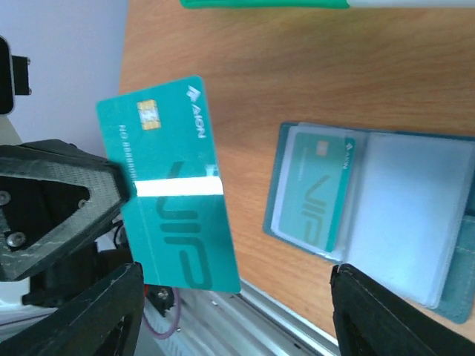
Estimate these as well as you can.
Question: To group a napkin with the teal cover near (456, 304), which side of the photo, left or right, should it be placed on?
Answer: right

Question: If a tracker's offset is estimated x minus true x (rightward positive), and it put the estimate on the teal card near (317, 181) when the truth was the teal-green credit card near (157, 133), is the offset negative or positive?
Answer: positive

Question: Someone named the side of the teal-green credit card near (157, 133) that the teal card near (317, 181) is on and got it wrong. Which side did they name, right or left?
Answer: left

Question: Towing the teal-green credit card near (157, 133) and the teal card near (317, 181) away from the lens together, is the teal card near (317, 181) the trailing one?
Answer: no

